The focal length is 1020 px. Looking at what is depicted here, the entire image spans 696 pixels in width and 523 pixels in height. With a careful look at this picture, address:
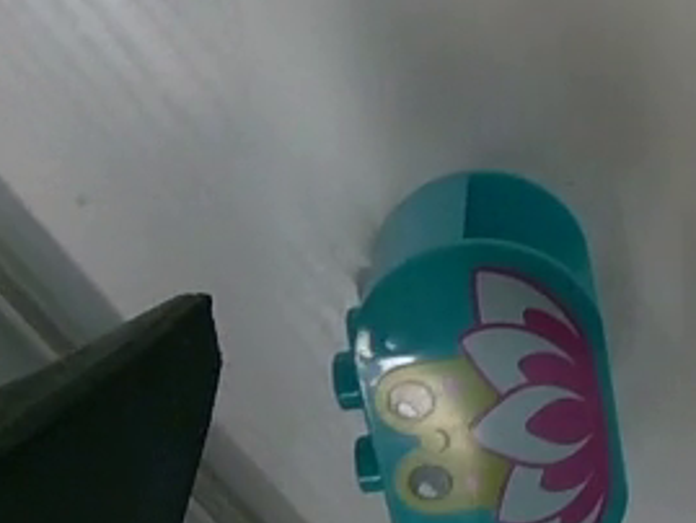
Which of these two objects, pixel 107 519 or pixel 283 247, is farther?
pixel 283 247

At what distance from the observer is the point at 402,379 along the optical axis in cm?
15.4

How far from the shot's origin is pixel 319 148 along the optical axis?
0.174 meters

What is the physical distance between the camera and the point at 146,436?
0.128m

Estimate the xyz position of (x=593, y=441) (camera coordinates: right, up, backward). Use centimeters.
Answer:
(3.8, -2.8, -15.6)

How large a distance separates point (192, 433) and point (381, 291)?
0.107 feet

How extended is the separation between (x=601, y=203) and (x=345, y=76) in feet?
0.159

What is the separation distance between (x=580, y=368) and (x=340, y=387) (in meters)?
0.037

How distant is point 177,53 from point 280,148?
0.075 feet

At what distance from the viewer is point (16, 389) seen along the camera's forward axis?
0.113m

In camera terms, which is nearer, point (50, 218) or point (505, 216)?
point (505, 216)

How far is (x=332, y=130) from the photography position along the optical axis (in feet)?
0.565

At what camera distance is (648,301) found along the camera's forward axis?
0.581 ft

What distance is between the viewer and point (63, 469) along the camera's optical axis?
0.106 m

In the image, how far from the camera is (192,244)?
0.606 ft

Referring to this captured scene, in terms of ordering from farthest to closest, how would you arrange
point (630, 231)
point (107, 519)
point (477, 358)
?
point (630, 231)
point (477, 358)
point (107, 519)

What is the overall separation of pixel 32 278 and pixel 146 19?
0.058m

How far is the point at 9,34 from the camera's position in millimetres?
174

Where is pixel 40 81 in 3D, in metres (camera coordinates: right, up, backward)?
(-0.050, 0.030, -0.176)

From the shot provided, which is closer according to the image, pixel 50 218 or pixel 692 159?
pixel 692 159

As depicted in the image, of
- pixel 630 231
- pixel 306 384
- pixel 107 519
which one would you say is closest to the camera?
pixel 107 519

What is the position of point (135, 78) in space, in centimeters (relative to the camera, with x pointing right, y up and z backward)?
(-3.5, 3.0, -17.4)

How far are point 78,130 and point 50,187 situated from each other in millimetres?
12
